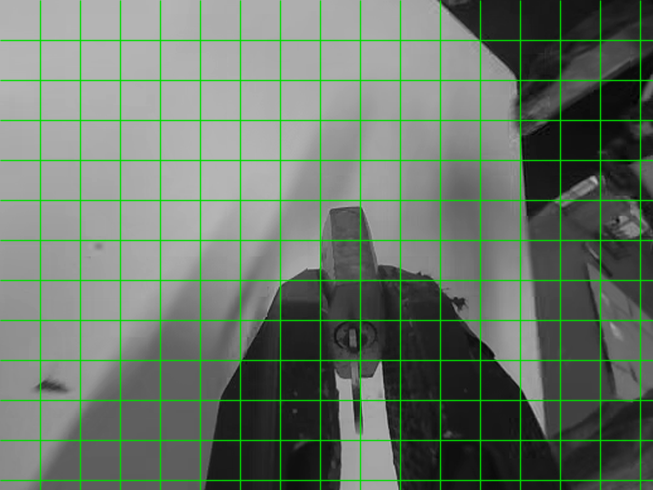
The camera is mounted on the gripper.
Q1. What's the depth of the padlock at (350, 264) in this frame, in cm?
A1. 9.6

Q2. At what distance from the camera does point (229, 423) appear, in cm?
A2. 6.3

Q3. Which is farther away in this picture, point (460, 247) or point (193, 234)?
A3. point (460, 247)

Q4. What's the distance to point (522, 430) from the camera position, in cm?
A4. 6.2

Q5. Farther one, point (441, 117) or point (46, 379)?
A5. point (441, 117)

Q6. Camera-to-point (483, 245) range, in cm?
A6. 28.2

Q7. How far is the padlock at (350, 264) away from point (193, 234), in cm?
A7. 7.8

